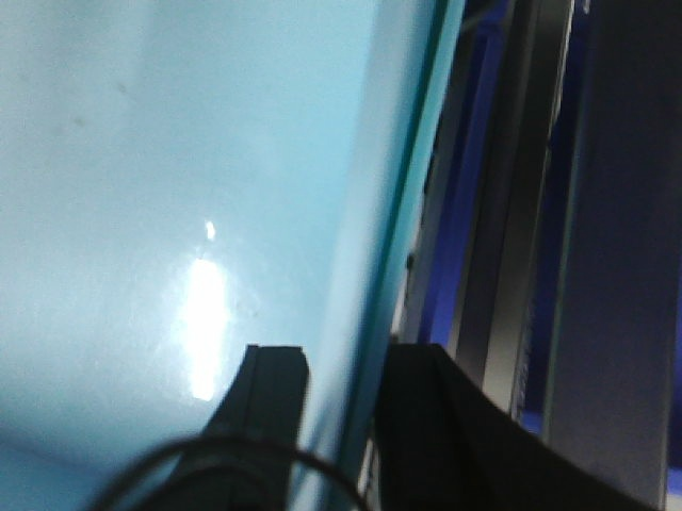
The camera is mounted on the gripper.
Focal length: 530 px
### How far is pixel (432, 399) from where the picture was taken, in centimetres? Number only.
9.2

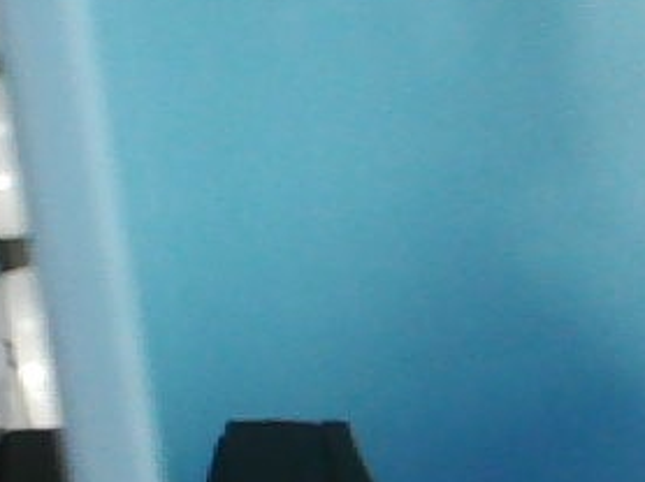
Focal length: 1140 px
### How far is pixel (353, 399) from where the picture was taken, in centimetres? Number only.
20.1

